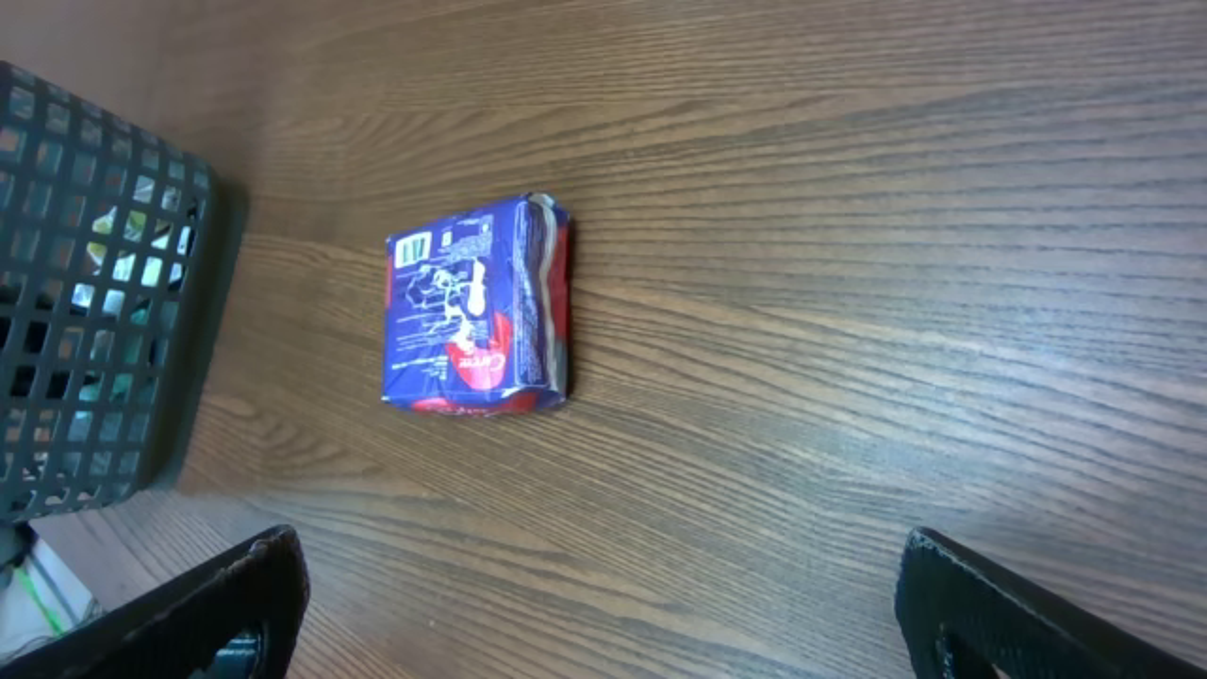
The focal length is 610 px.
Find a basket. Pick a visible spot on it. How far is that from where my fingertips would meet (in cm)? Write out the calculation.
Where the fingertips would meet: at (596, 561), depth ≈ 9.5 cm
Basket: at (115, 251), depth ≈ 53.6 cm
Ahead = object depth - fingertip depth = 53.6 - 9.5 = 44.1 cm
Right of the fingertips ≈ -42.7 cm
Down from the fingertips ≈ -11.0 cm
Distance = √(ahead² + right² + down²) = √(44.1² + (-42.7)² + (-11.0)²) = 62.4 cm
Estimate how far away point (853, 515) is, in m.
0.287
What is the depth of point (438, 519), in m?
0.423
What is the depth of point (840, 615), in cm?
28.2
